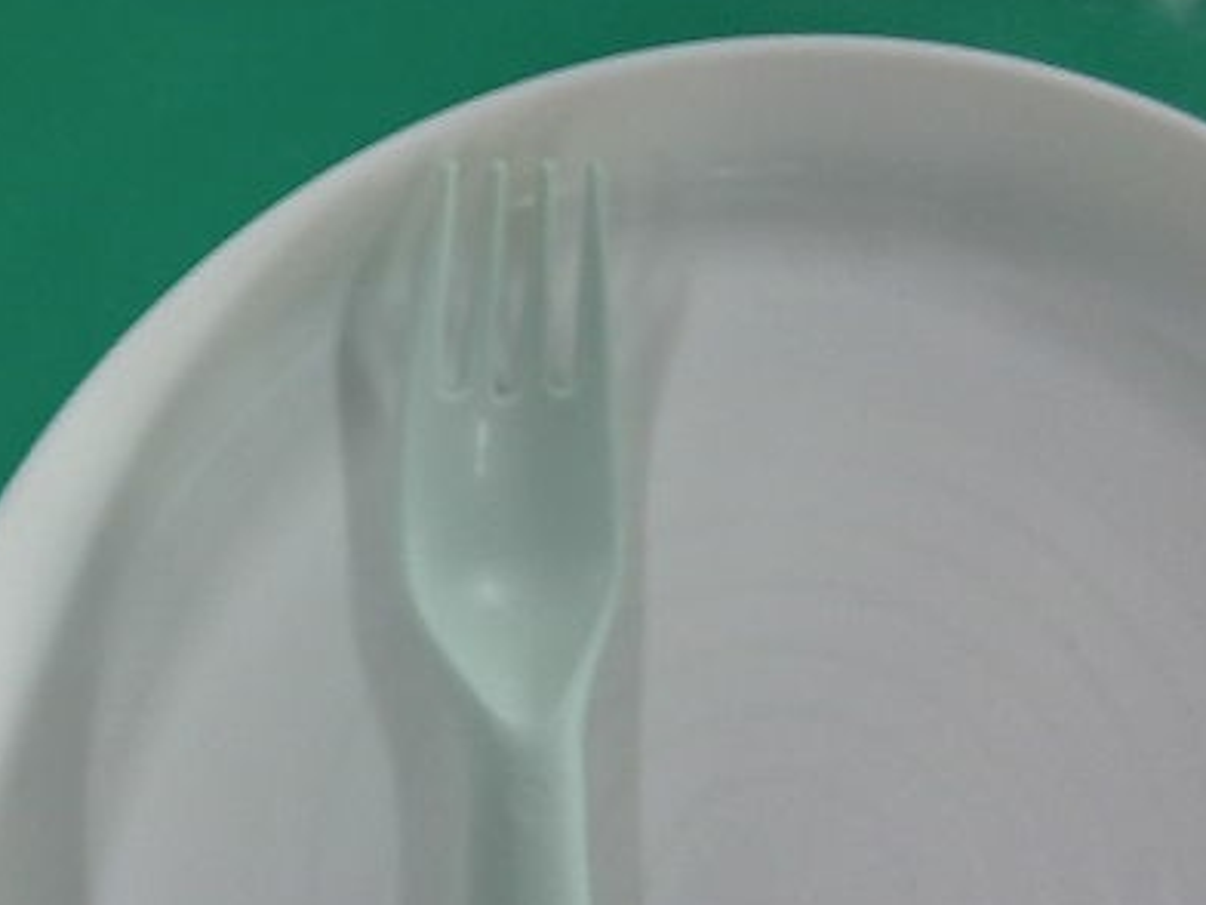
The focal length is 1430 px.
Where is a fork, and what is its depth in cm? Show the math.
Location: (509, 515)
Opposite edges: (429, 638), (604, 638)
Size in the image = 604 − 429 = 175 px
True size ≈ 1.8 cm
Distance from the camera = focal length × true size ÷ size in the image = 1430 × 1.8 ÷ 175 = 14.7 cm
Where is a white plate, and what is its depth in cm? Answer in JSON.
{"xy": [1001, 718], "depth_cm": 15.6}
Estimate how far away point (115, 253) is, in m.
0.162
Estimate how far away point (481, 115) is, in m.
0.144
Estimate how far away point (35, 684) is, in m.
0.145
